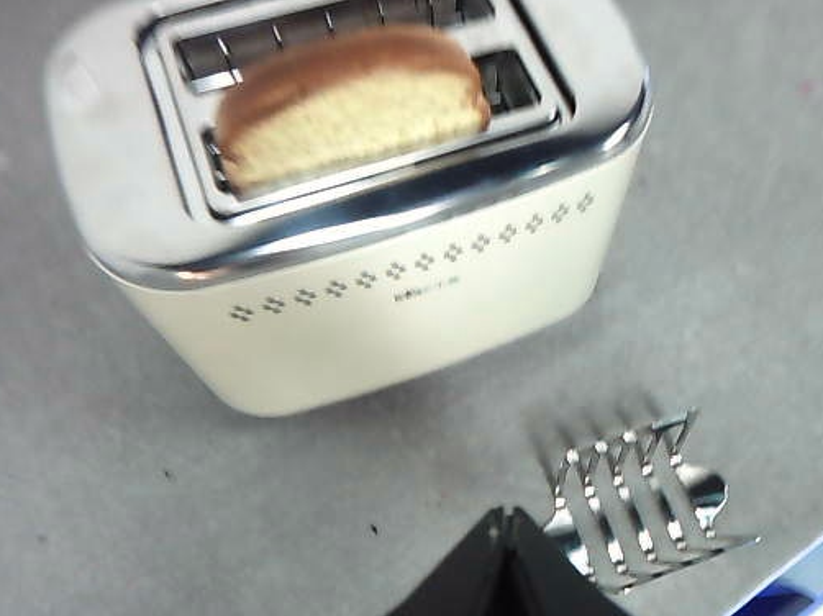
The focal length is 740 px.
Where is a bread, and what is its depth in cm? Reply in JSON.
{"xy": [338, 102], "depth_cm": 26.8}
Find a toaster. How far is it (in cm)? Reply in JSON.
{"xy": [327, 289], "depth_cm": 31.1}
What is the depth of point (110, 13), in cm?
31.9
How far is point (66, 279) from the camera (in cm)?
47.3
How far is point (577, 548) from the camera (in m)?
0.42
